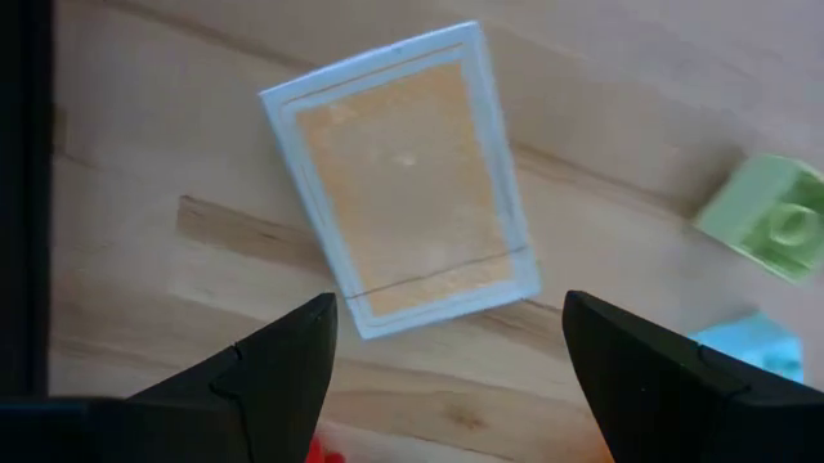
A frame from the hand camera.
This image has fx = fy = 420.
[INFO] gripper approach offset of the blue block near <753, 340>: 1.6 inches
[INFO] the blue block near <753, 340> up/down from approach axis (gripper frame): down by 1.5 inches
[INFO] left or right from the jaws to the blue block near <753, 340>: right
